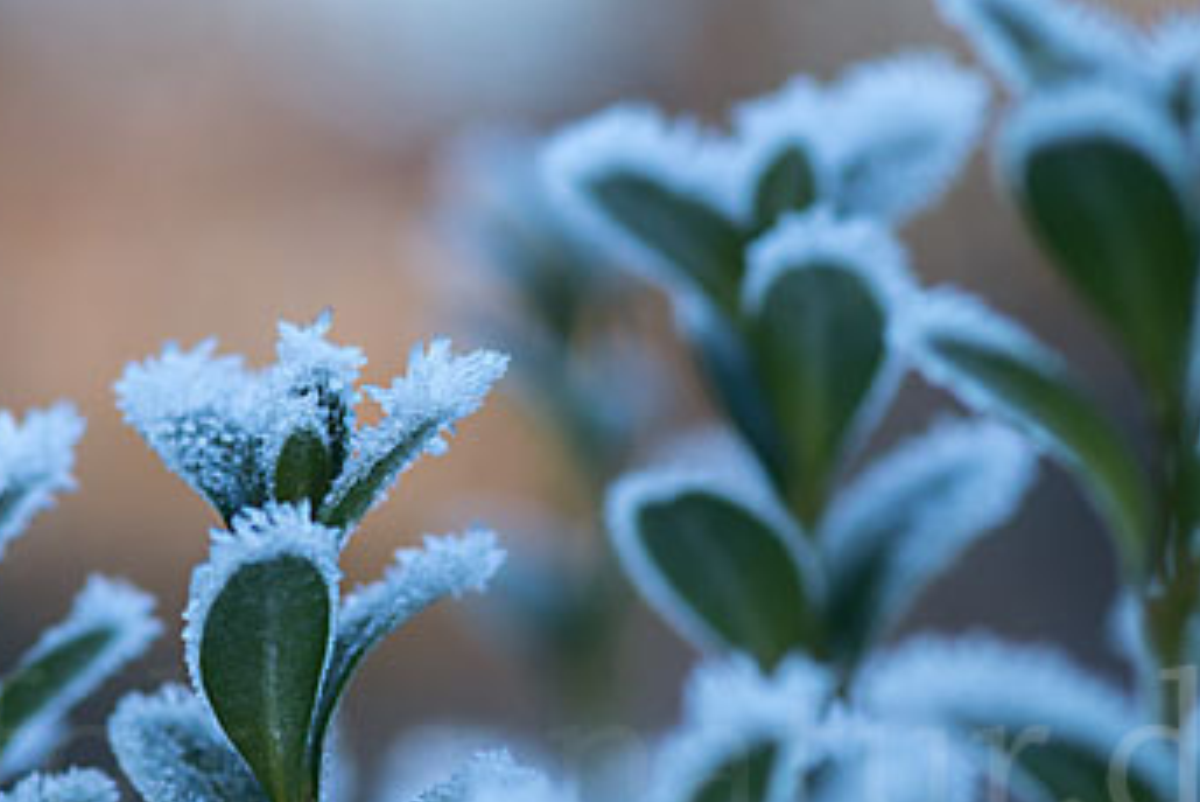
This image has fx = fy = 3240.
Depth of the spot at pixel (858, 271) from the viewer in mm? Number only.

192

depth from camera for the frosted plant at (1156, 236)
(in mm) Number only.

190

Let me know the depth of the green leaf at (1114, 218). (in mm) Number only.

190

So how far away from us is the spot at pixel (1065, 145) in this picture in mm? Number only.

189

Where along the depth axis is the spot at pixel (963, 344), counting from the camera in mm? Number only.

190

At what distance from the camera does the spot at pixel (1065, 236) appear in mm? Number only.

190

